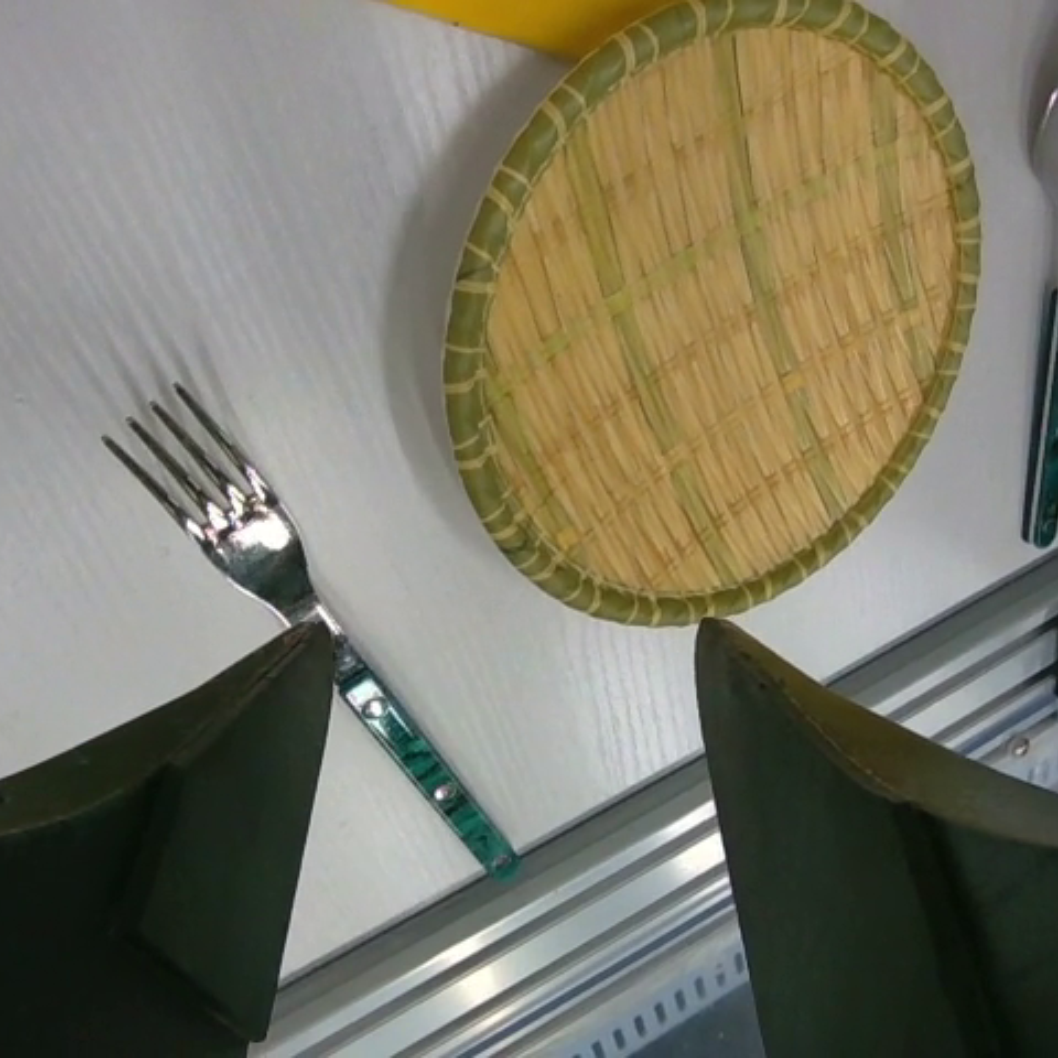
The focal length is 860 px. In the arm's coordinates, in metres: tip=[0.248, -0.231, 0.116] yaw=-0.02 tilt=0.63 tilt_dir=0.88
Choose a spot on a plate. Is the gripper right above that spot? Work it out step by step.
Plate: pixel (715, 311)
Where the gripper would land: (362, 472)
Error right in the picture ≈ 0.106 m
Error up in the picture ≈ 0.037 m
Picture right, in the arm's axes = (cos(yaw), sin(yaw)) = (cos(-0.02), sin(-0.02)) = (1.000, -0.020)
Picture up, in the arm's axes = (-sin(yaw), cos(yaw)) = (0.020, 1.000)
Move = error right × picture right + error up × picture up = 0.106 × (1.000, -0.020) + 0.037 × (0.020, 1.000) = (0.107, 0.035) m
Target = tip + move = (0.248, -0.231) + (0.107, 0.035) = (0.355, -0.196) m
Length of the move = √(0.107² + 0.035²) = 0.113 m
Lined up (within 0.02 m)? 0.113 ≥ 0.02, so no
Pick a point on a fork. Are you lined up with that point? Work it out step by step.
Fork: pixel (261, 552)
Where the gripper would land: (362, 472)
Error right in the picture ≈ -0.029 m
Error up in the picture ≈ -0.019 m
Picture right, in the arm's axes = (cos(yaw), sin(yaw)) = (cos(-0.02), sin(-0.02)) = (1.000, -0.020)
Picture up, in the arm's axes = (-sin(yaw), cos(yaw)) = (0.020, 1.000)
Move = error right × picture right + error up × picture up = -0.029 × (1.000, -0.020) + (-0.019) × (0.020, 1.000) = (-0.029, -0.018) m
Target = tip + move = (0.248, -0.231) + (-0.029, -0.018) = (0.219, -0.249) m
Length of the move = √((-0.029)² + (-0.018)²) = 0.034 m
Lined up (within 0.02 m)? 0.034 ≥ 0.02, so no
